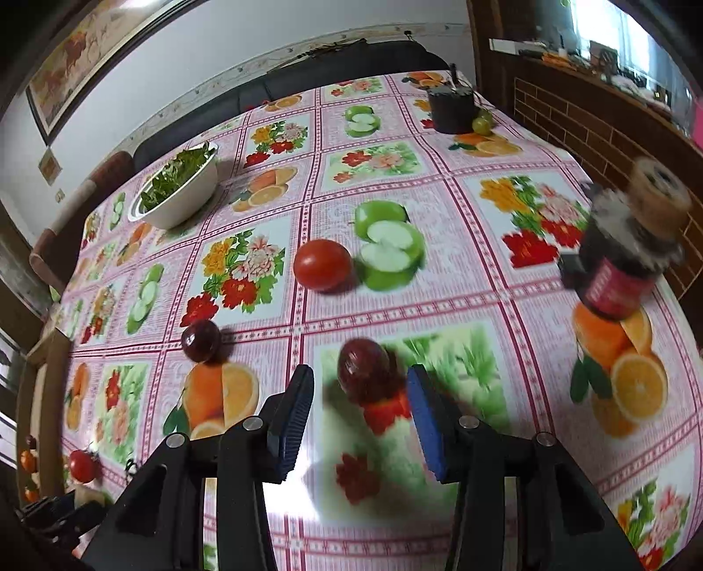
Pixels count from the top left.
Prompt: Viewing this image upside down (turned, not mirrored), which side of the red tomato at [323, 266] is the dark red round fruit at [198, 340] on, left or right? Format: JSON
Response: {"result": "right"}

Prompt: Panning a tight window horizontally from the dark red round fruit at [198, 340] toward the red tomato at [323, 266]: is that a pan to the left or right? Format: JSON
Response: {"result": "right"}

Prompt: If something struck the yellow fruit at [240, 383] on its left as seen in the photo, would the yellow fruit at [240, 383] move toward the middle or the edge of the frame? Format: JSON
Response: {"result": "the middle"}

